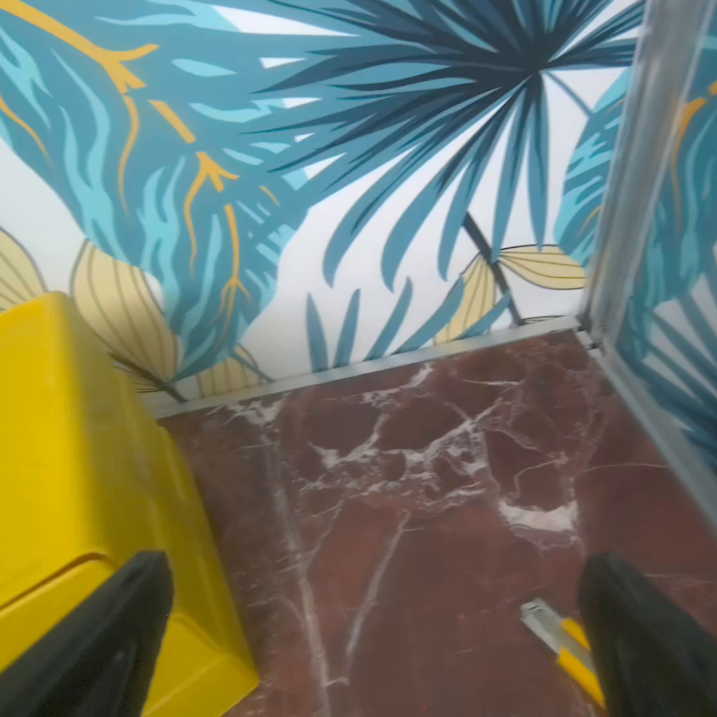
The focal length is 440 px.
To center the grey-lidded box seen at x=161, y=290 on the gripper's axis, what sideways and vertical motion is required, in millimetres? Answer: I can't spot any grey-lidded box.
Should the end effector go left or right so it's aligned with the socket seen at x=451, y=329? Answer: I don't see any socket in this image.
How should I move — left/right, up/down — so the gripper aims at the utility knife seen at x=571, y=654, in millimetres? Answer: 134mm right, 231mm down
